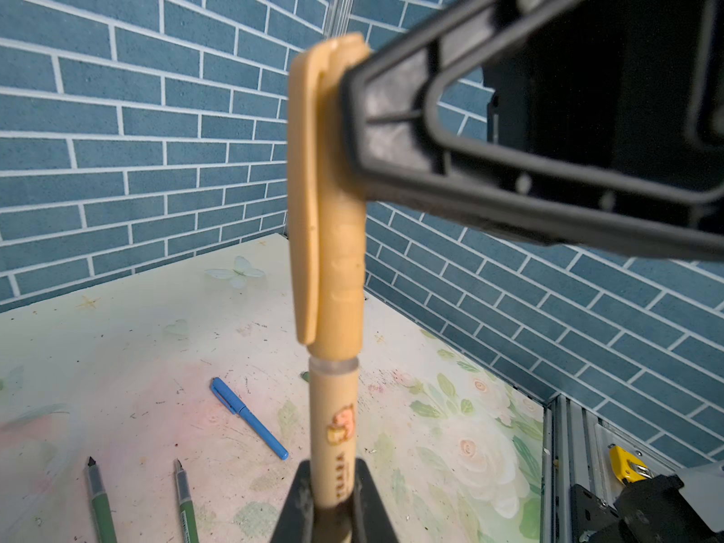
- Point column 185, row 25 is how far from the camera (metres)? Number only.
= 0.409
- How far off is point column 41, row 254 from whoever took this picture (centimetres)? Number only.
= 36.9
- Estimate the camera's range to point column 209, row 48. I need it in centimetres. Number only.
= 44.8
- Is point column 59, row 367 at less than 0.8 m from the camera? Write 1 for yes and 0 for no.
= 1
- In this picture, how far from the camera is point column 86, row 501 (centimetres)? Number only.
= 24.3
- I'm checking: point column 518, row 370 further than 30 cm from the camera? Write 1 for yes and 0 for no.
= 1
